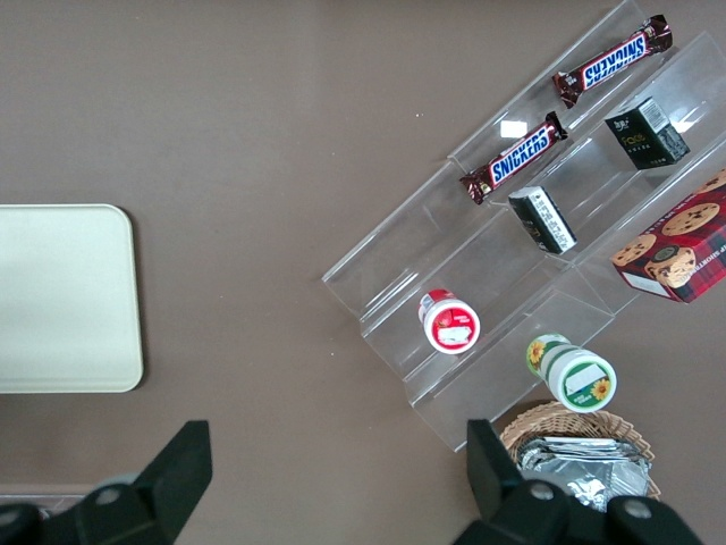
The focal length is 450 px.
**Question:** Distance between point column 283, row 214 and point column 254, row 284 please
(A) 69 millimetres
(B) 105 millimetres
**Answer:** B

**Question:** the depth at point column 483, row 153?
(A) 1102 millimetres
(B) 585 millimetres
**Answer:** B

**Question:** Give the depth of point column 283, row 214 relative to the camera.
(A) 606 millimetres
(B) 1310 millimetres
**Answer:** A

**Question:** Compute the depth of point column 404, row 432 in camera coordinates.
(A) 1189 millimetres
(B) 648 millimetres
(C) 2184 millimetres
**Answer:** B

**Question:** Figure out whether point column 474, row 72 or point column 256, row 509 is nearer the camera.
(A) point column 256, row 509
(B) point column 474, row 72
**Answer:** B

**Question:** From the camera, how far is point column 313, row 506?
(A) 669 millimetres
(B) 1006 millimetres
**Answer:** A

